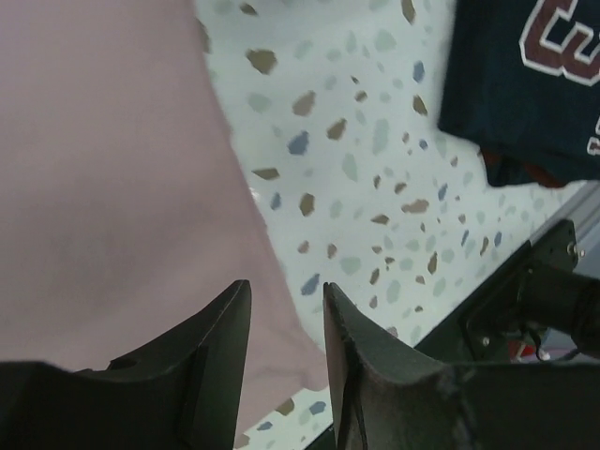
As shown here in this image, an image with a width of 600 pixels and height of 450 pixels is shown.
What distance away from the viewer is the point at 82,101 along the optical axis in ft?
0.601

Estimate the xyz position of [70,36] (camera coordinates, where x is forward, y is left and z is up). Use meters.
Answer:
(0.177, 0.115, 0.094)

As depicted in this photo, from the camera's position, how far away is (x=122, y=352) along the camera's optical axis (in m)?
0.215

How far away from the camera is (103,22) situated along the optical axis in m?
0.182

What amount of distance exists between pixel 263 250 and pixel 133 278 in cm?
8.2

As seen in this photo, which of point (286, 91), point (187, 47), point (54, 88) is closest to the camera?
point (54, 88)

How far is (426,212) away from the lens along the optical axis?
319mm

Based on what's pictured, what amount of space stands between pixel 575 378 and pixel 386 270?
0.279 m

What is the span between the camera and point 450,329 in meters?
0.362

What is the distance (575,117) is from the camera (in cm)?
33.0

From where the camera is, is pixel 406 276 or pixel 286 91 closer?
pixel 286 91

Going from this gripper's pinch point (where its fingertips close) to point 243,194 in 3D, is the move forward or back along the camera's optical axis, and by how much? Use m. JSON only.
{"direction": "forward", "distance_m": 0.086}

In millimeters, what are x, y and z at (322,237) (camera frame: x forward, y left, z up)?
(271, -12, -7)

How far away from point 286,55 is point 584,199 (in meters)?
0.424

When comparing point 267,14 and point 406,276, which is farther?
point 406,276

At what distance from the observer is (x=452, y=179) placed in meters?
0.327

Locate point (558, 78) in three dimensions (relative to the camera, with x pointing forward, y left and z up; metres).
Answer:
(0.318, -0.222, 0.132)

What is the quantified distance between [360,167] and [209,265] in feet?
0.431

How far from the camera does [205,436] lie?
78 mm

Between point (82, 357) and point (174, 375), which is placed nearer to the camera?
point (174, 375)

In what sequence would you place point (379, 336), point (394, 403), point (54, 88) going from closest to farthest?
1. point (394, 403)
2. point (379, 336)
3. point (54, 88)

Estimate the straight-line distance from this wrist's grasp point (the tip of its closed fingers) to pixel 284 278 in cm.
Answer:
11.3

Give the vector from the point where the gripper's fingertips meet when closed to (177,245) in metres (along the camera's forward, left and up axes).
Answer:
(0.072, 0.069, 0.014)

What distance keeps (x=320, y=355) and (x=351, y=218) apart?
0.364 feet

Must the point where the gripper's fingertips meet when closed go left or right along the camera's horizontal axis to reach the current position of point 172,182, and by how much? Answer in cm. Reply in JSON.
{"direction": "left", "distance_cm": 6.9}

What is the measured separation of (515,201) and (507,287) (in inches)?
3.57

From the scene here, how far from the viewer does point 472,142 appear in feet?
1.092
